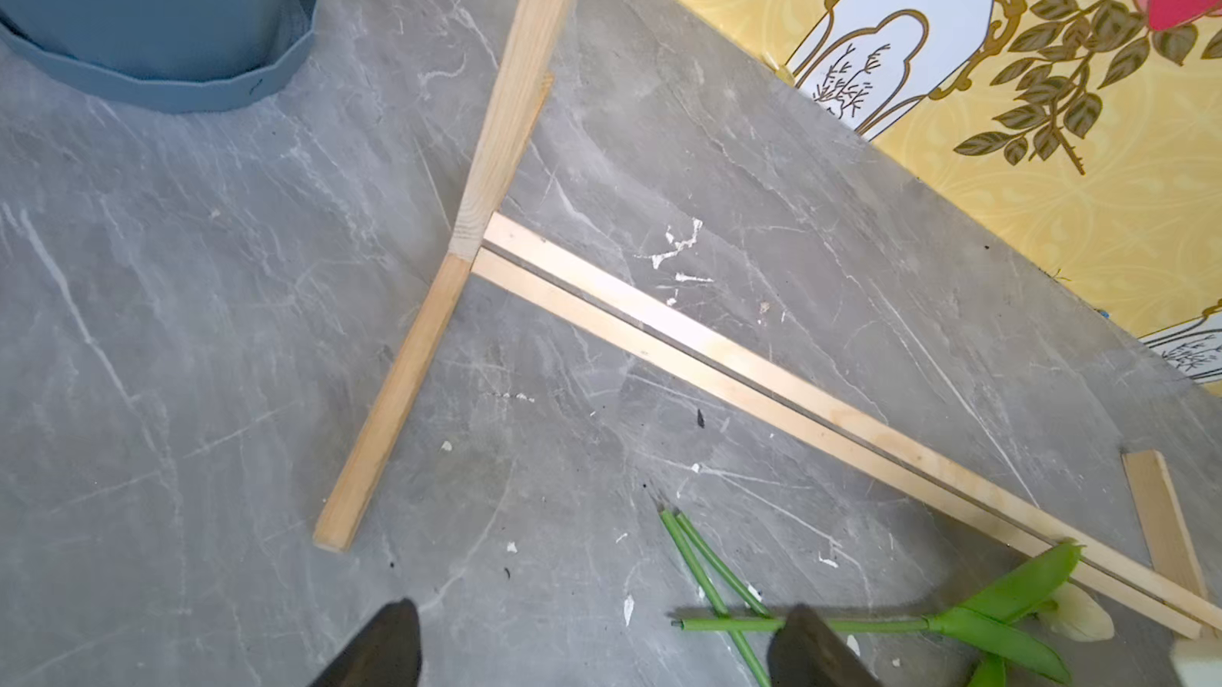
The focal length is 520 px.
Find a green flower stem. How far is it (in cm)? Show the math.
Position in the image: (739, 587)
Edge pixels: (674, 513), (765, 617)
Size in pixels = sqrt((765 - 674)^2 + (617 - 513)^2) = 138 px
Real size ≈ 6.6 cm
Distance = focal length * real size / size in pixels = 520 * 6.6 / 138 = 24.9 cm
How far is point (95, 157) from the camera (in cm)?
21.3
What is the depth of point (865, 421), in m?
0.277
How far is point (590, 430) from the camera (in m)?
0.259
